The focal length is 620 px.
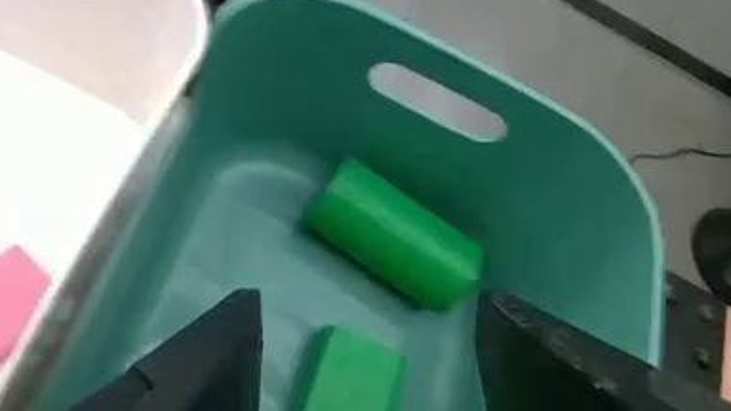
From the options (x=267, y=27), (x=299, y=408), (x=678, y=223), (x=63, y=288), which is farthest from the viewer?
(x=678, y=223)

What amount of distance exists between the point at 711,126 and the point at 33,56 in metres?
1.825

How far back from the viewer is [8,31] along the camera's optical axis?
0.664 ft

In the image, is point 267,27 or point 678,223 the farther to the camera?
point 678,223

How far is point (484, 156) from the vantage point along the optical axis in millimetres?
215

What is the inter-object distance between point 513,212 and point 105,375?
0.148 m

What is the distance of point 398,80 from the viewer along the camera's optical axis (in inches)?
8.24

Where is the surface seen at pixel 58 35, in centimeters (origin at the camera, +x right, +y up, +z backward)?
(-10.1, 5.6, -19.6)

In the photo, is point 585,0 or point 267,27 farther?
point 585,0

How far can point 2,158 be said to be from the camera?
0.660 ft

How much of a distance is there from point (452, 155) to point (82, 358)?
0.135 m

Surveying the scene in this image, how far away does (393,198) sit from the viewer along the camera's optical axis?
22.4 centimetres

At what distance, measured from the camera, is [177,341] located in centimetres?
8.0

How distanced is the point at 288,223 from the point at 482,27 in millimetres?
1396

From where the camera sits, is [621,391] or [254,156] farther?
[254,156]

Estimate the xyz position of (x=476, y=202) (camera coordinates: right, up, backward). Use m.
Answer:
(0.040, 0.001, -0.229)

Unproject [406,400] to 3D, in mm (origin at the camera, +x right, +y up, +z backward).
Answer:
(14, -71, -227)

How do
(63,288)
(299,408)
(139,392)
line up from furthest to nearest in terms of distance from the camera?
(299,408)
(63,288)
(139,392)

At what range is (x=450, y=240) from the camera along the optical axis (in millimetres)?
227

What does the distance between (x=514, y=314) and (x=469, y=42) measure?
1470 mm

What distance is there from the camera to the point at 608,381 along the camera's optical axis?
72 mm

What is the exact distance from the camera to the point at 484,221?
0.761 ft

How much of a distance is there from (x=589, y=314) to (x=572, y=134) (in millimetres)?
57
